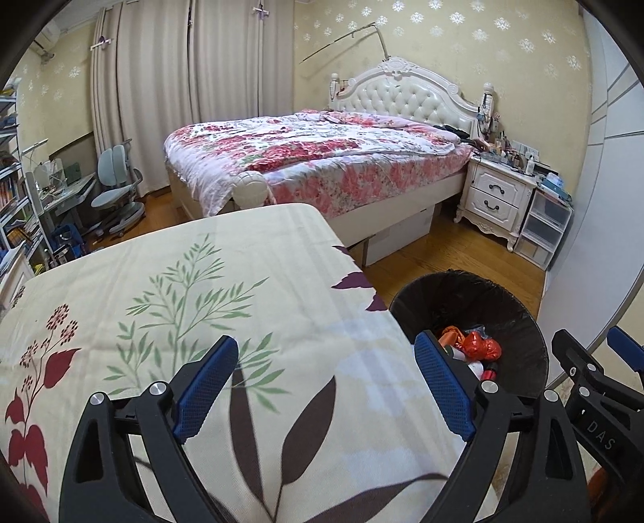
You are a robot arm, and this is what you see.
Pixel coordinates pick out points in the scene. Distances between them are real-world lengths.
- d(point [155, 342], point [382, 210]): 103.0 centimeters.
- estimated depth of point [455, 114]: 162.5 centimeters.
- nearer to lens (point [285, 69] / point [288, 209]): Point [288, 209].
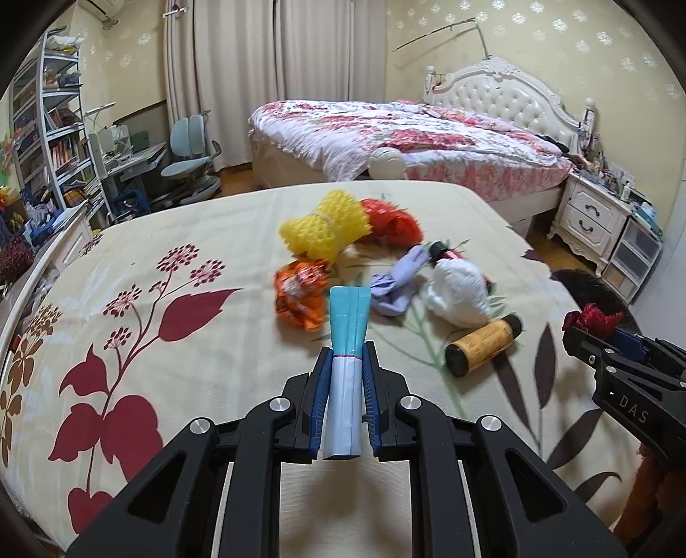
- d(point [156, 172], point [151, 201]): 31.7 centimeters.
- estimated depth of point [185, 420]: 13.6 centimeters.
- nearer to lens (point [300, 290] / point [404, 406]): Point [404, 406].
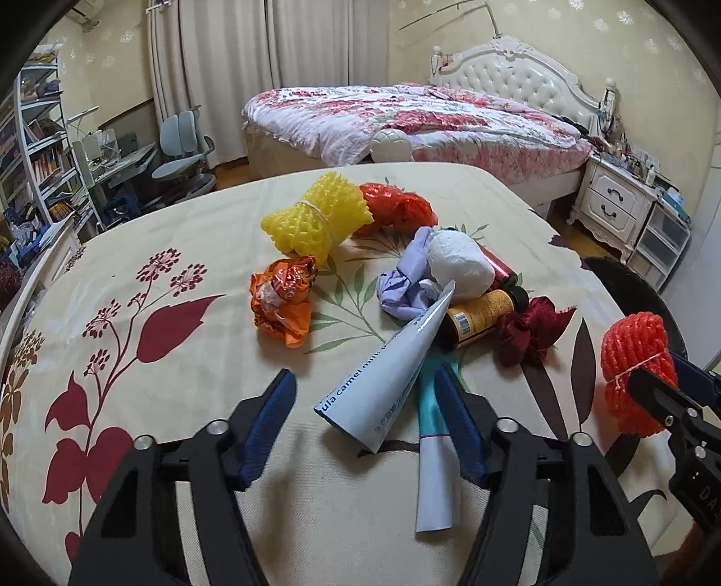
- d(point [380, 383], point [572, 149]): 172.2 centimeters.
- estimated depth of point [511, 451]: 6.1 centimeters.
- nearer to lens (point [518, 383] / point [380, 383]): Point [380, 383].
